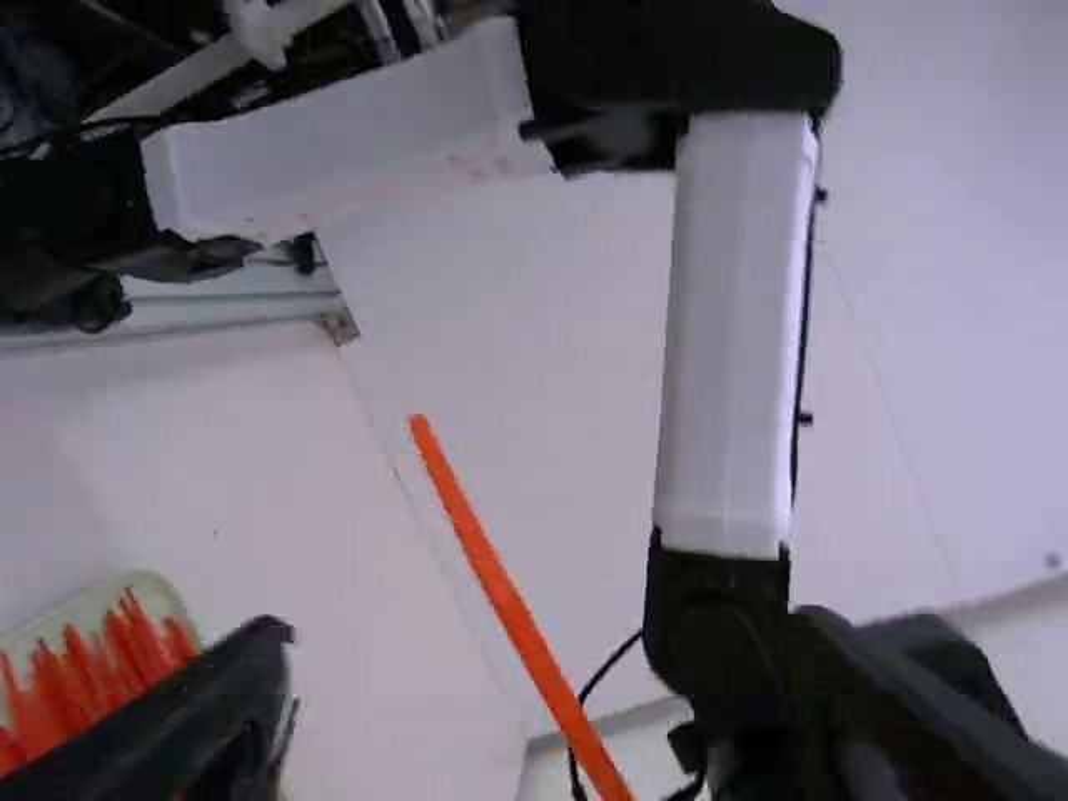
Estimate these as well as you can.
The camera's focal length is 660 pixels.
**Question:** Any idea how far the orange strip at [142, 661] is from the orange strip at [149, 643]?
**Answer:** 1.3 centimeters

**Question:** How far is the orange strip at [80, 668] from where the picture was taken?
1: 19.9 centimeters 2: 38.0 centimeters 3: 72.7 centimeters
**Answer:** 2

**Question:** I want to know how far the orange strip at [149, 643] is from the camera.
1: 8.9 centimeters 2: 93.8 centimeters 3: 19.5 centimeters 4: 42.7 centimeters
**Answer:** 4

